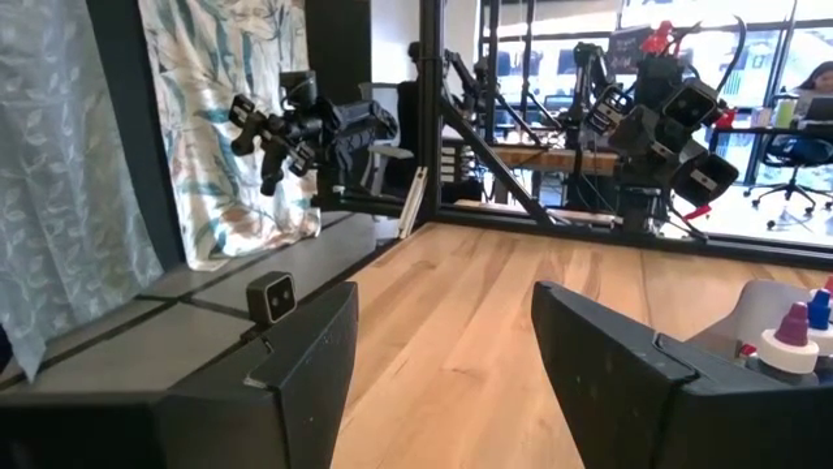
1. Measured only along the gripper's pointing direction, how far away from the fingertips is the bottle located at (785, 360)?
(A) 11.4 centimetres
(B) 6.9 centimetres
(A) 11.4 centimetres
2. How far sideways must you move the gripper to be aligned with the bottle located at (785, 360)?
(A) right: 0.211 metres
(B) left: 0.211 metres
(A) right: 0.211 metres
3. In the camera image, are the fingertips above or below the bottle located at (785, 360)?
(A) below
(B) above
(B) above
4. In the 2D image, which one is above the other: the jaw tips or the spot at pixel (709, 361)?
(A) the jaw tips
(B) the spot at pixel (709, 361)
(A) the jaw tips
